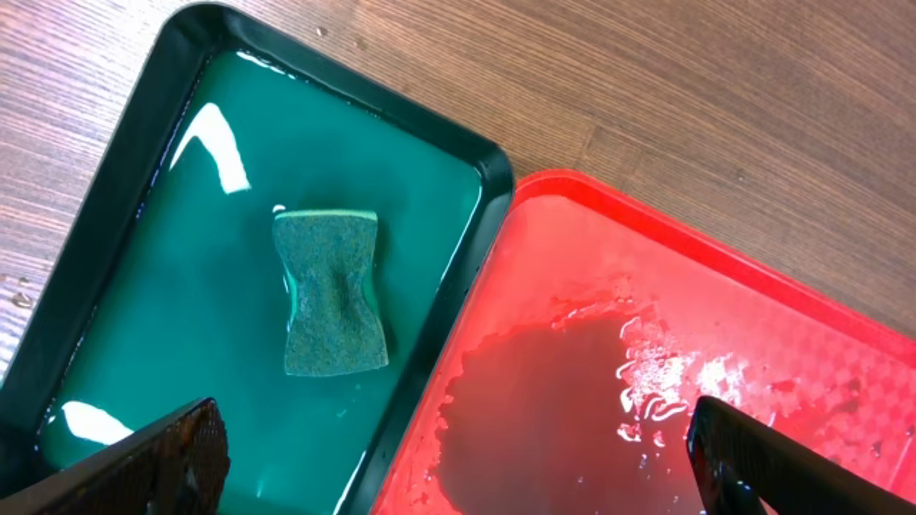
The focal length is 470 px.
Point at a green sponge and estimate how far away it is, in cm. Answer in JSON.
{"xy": [332, 291], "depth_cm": 24.9}
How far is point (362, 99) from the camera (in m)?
0.262
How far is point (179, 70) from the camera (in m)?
0.236
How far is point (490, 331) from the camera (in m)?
0.295
